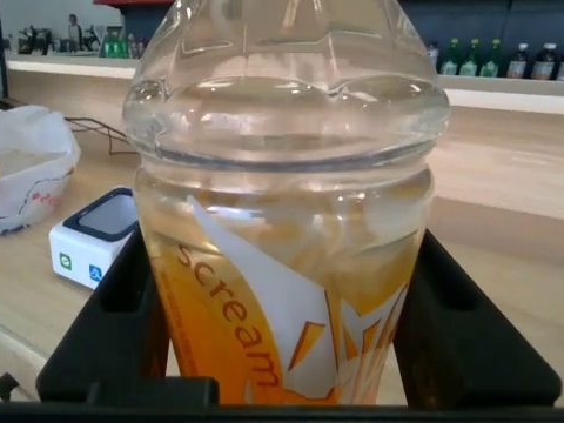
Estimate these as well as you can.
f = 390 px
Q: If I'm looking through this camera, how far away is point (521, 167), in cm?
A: 58.2 cm from the camera.
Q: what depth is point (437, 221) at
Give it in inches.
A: 22.9 in.
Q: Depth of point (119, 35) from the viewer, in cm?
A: Around 229.0 cm.
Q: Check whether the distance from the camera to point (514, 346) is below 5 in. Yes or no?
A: yes
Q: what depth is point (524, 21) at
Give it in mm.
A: Depth: 1858 mm.
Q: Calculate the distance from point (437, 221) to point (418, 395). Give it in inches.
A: That's roughly 20.9 in.
